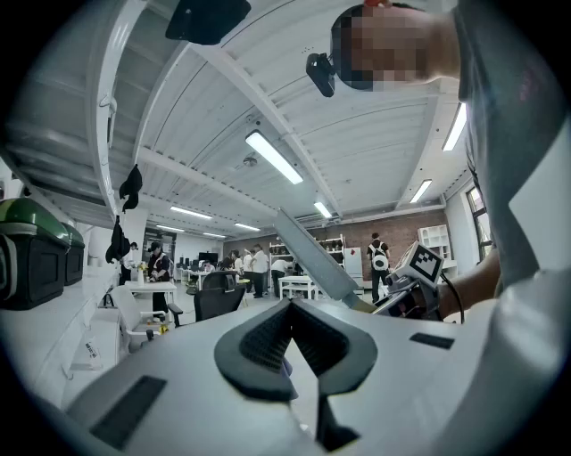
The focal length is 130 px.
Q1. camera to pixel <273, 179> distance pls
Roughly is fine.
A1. 108 in

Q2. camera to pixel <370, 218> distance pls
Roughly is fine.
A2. 162 in

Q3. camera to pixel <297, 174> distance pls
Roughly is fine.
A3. 80 in

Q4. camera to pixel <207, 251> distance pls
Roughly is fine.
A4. 176 in

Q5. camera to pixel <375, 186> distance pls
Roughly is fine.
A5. 114 in

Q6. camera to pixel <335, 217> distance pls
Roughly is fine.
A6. 173 in

